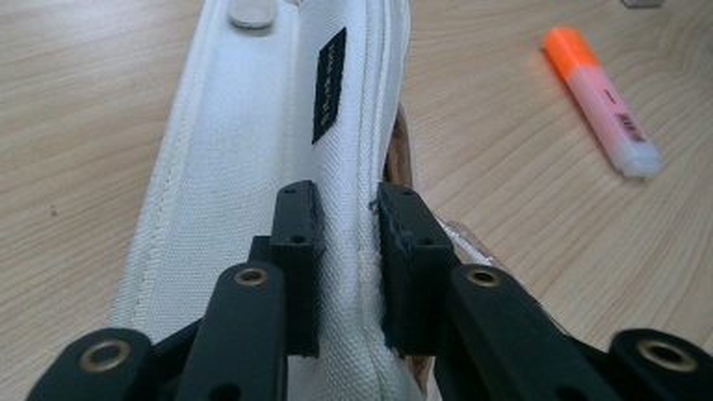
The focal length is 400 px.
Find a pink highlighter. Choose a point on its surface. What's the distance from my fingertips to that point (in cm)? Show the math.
Where the fingertips would meet: pixel (355, 230), depth ≈ 11.2 cm
Pink highlighter: pixel (635, 155), depth ≈ 23.5 cm
Forward = object depth − fingertip depth = 23.5 − 11.2 = 12.3 cm
Right of the fingertips ≈ 17.6 cm
Down from the fingertips ≈ -4.2 cm
Straight-line distance = √(forward² + right² + down²) = √(12.3² + 17.6² + (-4.2)²) = 21.9 cm
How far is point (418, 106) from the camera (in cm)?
23.9
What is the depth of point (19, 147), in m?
0.177
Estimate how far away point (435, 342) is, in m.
0.085
